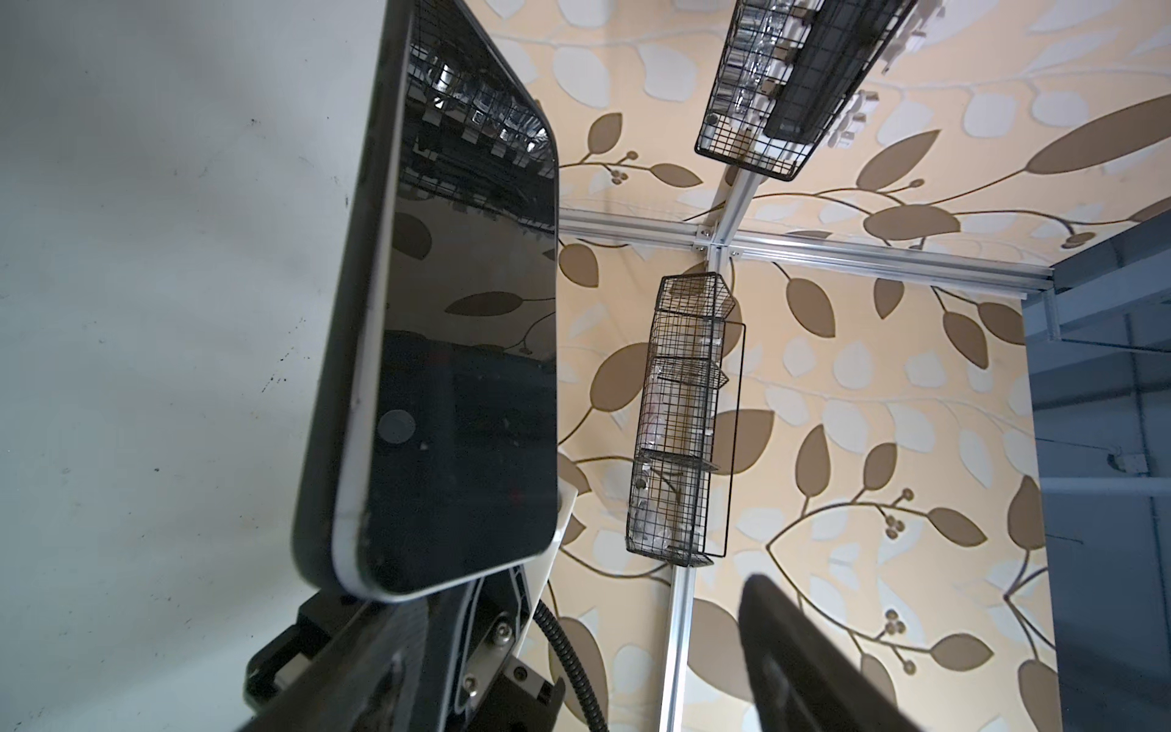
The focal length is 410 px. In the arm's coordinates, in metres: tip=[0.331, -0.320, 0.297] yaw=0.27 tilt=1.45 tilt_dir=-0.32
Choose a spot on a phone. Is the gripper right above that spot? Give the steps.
Phone: pixel (429, 479)
Where the gripper would land: (484, 586)
Offset right in the picture ≈ 0.017 m (as if seen from straight overhead; perspective puts the point's pixel left of the landing spot)
Offset up in the picture ≈ 0.022 m
Picture right, in the arm's axes = (cos(yaw), sin(yaw)) = (cos(0.27), sin(0.27)) = (0.964, 0.267)
Picture up, in the arm's axes = (-sin(yaw), cos(yaw)) = (-0.267, 0.964)
Move = offset right × picture right + offset up × picture up = 0.017 × (0.964, 0.267) + 0.022 × (-0.267, 0.964) = (0.011, 0.026) m
Goal = tip + move = (0.331, -0.320) + (0.011, 0.026) = (0.342, -0.294) m
Distance to move = √(0.011² + 0.026²) = 0.028 m
Lined up (within 0.02 m)? 0.028 ≥ 0.02, so no
